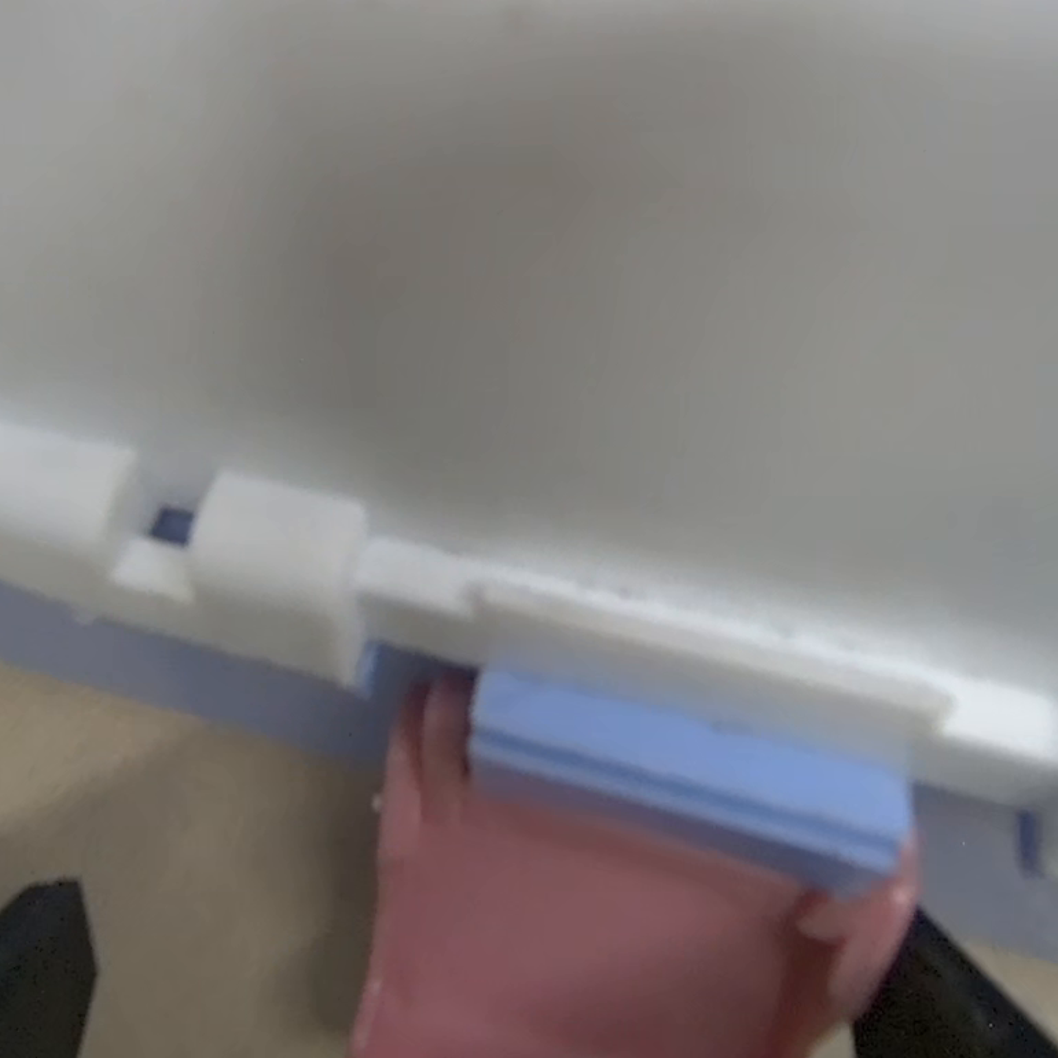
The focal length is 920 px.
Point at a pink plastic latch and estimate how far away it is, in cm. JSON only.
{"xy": [605, 994], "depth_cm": 8.7}
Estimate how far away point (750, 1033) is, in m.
0.09
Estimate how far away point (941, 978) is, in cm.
7.7
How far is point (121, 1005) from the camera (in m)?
0.12
